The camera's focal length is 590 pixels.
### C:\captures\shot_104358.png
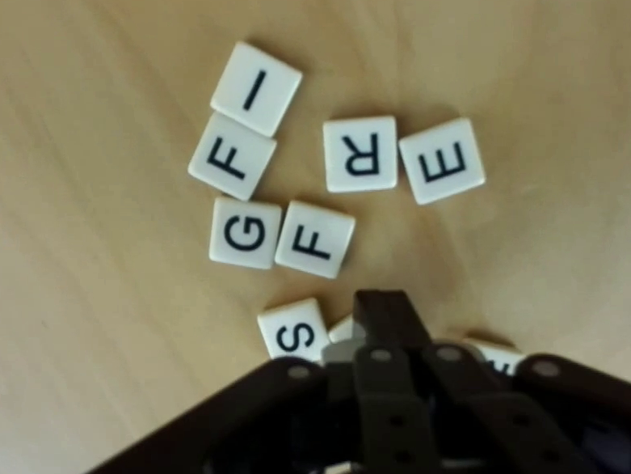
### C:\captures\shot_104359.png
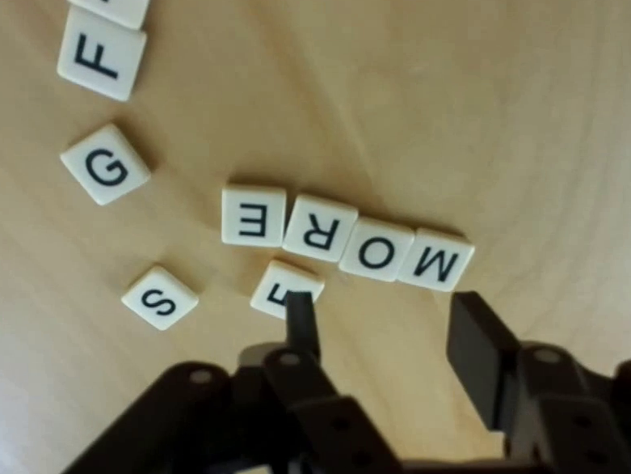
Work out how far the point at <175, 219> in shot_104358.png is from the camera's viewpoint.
Measured from the camera, the point at <175, 219> in shot_104358.png is 16.8 cm away.
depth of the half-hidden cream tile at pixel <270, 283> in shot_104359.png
From where the picture was taken, the half-hidden cream tile at pixel <270, 283> in shot_104359.png is about 18.8 cm away.
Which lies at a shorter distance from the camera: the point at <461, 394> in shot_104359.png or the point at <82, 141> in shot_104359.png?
The point at <461, 394> in shot_104359.png and the point at <82, 141> in shot_104359.png differ in depth, and the closer of them is the point at <82, 141> in shot_104359.png.
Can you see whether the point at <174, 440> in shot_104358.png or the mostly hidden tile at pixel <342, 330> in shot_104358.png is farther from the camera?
Between the point at <174, 440> in shot_104358.png and the mostly hidden tile at pixel <342, 330> in shot_104358.png, the more distant from the lens is the mostly hidden tile at pixel <342, 330> in shot_104358.png.
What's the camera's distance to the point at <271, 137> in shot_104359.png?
From where the picture was taken, the point at <271, 137> in shot_104359.png is about 16.5 cm away.
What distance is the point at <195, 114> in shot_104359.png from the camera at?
The range from the camera to the point at <195, 114> in shot_104359.png is 16.0 cm.
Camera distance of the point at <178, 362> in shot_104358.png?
As far as I can tell, the point at <178, 362> in shot_104358.png is 18.2 cm from the camera.
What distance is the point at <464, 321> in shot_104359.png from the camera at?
The camera is separated from the point at <464, 321> in shot_104359.png by 15.9 cm.
